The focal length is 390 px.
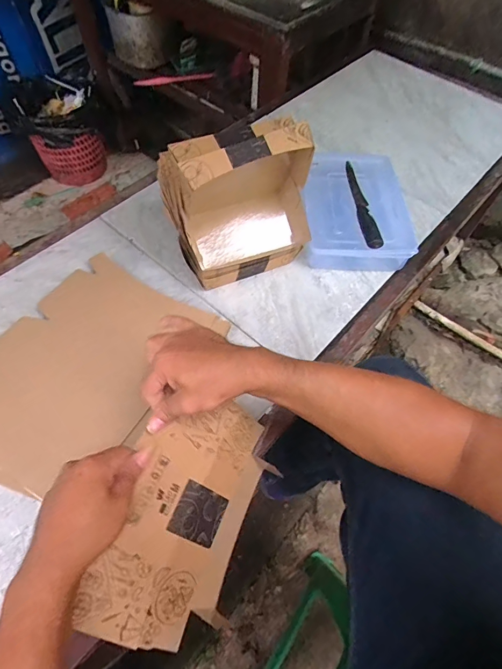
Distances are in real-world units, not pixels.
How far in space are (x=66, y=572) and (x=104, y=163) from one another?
1.702 metres

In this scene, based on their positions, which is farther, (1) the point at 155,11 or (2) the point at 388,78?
(1) the point at 155,11

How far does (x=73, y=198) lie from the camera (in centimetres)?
164.3

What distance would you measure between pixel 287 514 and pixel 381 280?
0.689 meters

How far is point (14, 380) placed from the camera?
21.81 inches

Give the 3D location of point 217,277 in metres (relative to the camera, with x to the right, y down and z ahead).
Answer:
(-0.055, -0.094, 0.638)

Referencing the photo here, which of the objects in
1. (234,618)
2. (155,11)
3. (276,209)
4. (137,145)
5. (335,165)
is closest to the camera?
(276,209)

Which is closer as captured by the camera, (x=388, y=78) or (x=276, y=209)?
(x=276, y=209)

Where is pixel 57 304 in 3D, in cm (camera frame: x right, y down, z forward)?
(-31.9, -5.0, 63.8)

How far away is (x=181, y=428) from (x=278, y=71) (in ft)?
3.291

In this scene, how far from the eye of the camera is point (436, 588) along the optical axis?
1.501 feet

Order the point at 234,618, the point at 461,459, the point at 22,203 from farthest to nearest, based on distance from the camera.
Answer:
the point at 22,203, the point at 234,618, the point at 461,459

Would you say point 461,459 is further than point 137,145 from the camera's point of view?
No

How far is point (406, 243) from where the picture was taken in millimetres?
670

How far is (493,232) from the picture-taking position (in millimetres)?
1489

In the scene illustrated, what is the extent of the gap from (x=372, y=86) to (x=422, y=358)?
0.844 meters

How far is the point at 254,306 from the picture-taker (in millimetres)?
654

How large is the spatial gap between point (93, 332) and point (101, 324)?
0.019 metres

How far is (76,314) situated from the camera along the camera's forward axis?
63.0 cm

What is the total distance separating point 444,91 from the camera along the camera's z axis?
1077 millimetres

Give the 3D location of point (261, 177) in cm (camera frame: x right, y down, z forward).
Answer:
(1.7, -26.1, 64.3)

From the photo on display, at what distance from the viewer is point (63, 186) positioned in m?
1.689

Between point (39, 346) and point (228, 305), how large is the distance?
300mm
